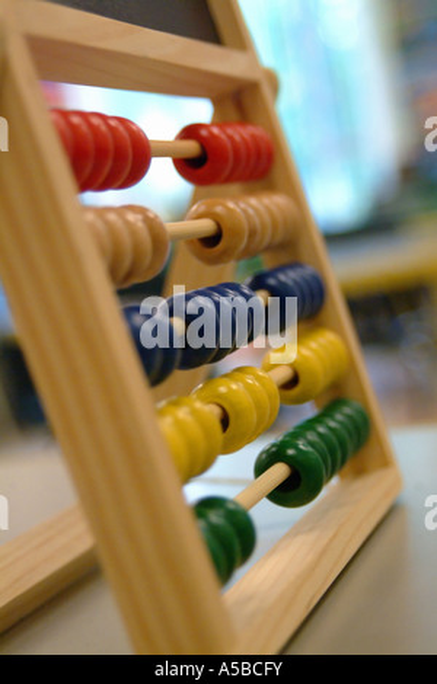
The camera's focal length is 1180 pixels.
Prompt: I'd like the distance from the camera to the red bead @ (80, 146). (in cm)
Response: 36.7 cm

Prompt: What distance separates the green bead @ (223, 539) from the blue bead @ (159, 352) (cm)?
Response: 5.9 cm

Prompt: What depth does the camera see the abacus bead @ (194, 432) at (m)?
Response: 0.357 m

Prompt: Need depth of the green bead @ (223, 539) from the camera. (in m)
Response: 0.353 m

